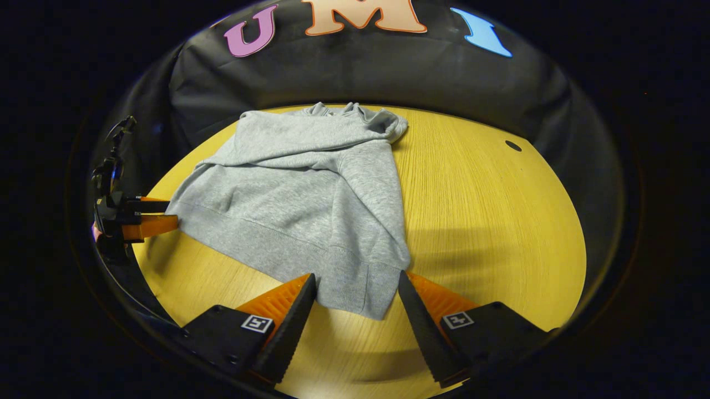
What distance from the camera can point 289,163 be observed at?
22.3 cm

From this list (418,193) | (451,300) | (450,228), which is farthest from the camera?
(418,193)

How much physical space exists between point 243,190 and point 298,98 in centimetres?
50.5

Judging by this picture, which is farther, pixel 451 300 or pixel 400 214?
pixel 400 214

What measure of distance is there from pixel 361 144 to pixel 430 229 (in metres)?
0.156

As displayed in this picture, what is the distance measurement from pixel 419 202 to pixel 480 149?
243 mm

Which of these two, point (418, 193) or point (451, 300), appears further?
point (418, 193)

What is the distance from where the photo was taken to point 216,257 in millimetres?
141

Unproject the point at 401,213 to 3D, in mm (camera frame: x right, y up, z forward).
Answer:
(44, -10, 165)

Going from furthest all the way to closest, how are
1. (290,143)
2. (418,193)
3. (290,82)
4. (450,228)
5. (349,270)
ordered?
(290,82) > (290,143) > (418,193) > (450,228) > (349,270)

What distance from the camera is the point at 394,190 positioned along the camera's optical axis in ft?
0.595

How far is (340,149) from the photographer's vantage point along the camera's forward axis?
0.235 meters

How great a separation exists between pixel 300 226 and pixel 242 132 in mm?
261

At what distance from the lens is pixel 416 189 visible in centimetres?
19.8

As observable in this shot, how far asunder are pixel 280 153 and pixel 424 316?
0.264 m

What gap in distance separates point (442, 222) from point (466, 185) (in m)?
0.087

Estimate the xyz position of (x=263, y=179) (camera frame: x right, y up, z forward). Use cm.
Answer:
(-12.1, 3.8, 21.2)

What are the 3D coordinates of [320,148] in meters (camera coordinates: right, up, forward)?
(-0.048, 0.088, 0.233)

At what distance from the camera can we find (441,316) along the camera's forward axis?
6.9cm

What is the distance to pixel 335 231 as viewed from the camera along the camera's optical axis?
149 mm

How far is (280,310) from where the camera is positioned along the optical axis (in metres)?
0.081

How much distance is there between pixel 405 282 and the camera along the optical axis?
0.381 ft
